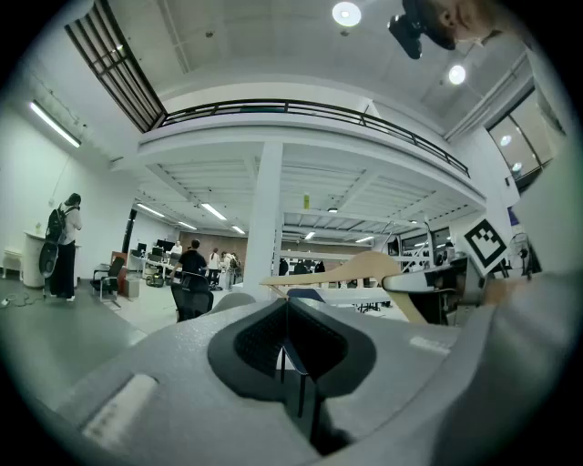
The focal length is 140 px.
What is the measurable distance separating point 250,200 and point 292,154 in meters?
2.290

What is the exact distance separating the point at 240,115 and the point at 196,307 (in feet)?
7.466

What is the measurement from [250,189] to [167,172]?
1913mm

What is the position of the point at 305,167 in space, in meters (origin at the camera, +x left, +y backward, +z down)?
(-0.269, -2.161, -1.077)

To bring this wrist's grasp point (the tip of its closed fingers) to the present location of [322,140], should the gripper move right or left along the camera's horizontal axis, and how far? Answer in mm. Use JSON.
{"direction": "right", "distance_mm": 392}

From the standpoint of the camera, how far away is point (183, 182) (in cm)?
266.9

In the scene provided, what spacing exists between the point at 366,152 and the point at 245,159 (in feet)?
5.378

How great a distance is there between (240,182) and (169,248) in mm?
4583

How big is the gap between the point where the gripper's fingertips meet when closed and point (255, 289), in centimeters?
108.1

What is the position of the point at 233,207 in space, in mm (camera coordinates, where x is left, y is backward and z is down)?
(1727, -4048, -754)

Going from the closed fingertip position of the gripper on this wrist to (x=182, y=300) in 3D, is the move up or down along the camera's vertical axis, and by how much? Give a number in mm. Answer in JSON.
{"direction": "down", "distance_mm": 674}

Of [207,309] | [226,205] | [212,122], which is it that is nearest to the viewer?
[207,309]

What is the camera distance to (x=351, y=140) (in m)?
1.480

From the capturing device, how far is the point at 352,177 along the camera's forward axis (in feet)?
7.519

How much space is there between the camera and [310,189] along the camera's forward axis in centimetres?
283.4

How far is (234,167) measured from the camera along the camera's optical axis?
227.2 cm

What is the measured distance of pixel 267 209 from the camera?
121.9cm

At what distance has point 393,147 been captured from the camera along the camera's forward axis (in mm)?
1491

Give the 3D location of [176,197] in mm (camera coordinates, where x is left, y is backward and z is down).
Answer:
(3352, -3335, -1018)

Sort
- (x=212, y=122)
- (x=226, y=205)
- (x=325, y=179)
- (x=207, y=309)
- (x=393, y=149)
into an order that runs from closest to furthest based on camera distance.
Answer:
1. (x=207, y=309)
2. (x=212, y=122)
3. (x=393, y=149)
4. (x=325, y=179)
5. (x=226, y=205)

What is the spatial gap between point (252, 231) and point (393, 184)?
9.252ft

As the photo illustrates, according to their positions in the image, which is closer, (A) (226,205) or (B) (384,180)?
(B) (384,180)

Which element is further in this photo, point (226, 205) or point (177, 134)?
point (226, 205)

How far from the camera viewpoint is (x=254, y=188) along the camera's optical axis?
2991 millimetres

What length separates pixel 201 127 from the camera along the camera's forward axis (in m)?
1.394

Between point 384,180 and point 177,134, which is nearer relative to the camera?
point 177,134

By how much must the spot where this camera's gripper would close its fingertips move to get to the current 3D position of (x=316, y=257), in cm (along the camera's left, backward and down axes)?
(-24.5, -114.6, 18.8)
